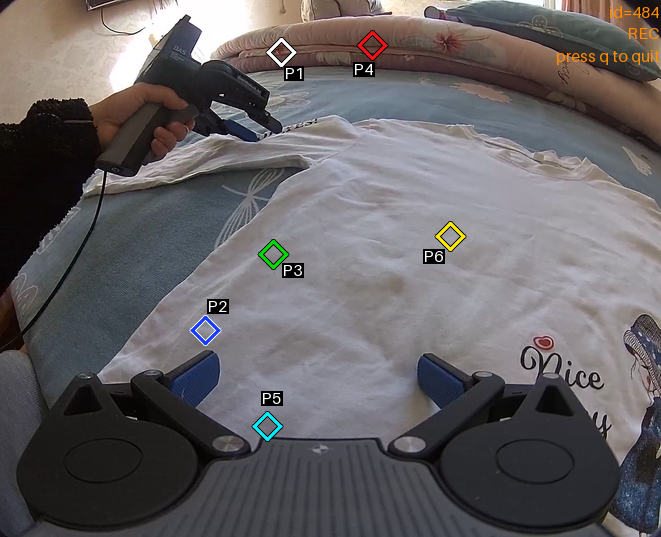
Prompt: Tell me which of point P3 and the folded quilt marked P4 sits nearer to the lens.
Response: point P3

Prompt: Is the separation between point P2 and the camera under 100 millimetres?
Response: No

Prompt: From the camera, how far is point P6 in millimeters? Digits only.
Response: 213

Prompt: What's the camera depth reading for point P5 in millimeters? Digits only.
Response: 139

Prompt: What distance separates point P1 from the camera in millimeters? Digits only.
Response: 878

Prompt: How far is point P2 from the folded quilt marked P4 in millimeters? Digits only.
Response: 958

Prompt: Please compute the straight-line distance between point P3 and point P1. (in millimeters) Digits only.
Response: 1055

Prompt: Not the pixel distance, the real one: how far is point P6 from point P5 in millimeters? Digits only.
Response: 179

